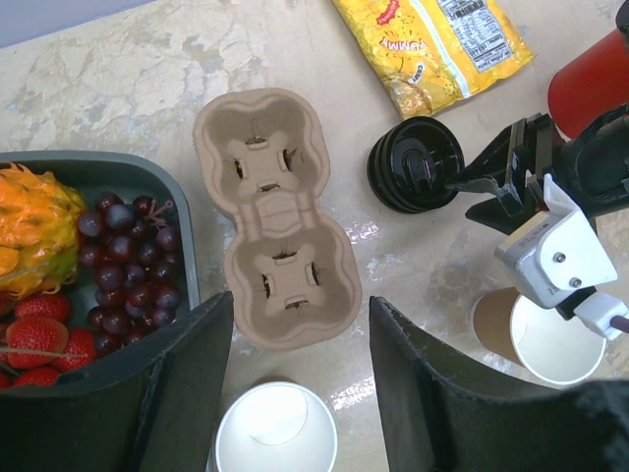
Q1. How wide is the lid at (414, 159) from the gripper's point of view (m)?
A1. roughly 0.10 m

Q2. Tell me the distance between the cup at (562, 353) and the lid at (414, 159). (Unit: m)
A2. roughly 0.22 m

